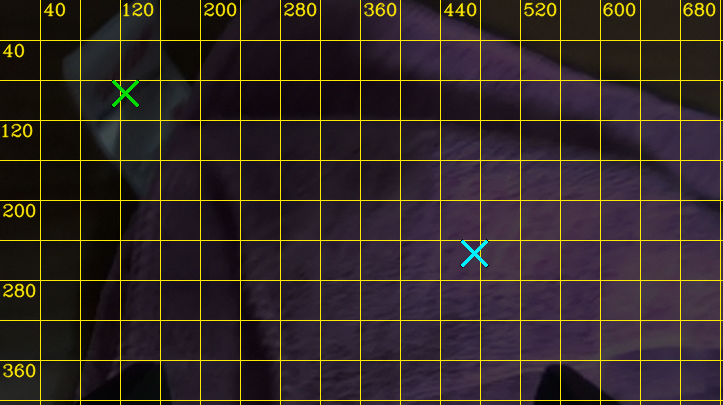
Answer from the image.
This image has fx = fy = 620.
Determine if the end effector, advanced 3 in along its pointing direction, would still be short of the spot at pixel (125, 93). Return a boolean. false
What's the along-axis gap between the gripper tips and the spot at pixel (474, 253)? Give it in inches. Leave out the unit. 2.6
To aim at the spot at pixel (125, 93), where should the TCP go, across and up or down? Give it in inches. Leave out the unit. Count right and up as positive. (-1.7, 1.3)
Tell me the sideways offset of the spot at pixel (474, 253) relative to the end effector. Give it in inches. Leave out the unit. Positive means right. 1.4
